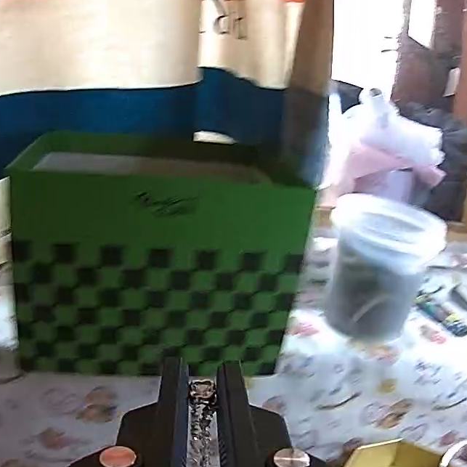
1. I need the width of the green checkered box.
The green checkered box measures 0.166 m across.
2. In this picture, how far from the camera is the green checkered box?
The green checkered box is at a depth of 0.247 m.
